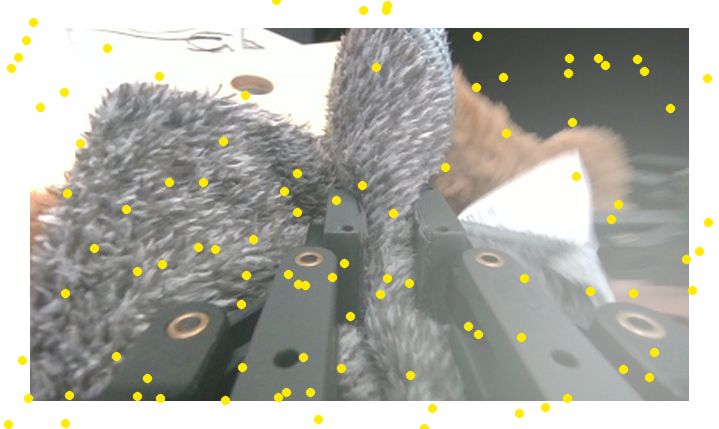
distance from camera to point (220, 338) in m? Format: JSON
{"value_m": 0.060}
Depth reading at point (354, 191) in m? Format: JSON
{"value_m": 0.107}
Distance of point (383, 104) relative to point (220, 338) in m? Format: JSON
{"value_m": 0.075}
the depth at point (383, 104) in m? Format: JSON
{"value_m": 0.100}
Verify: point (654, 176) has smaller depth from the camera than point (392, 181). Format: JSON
{"value": false}
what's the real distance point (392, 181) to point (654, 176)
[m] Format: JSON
{"value_m": 0.177}
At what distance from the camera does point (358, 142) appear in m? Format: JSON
{"value_m": 0.102}
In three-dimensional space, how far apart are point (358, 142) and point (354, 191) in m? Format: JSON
{"value_m": 0.016}
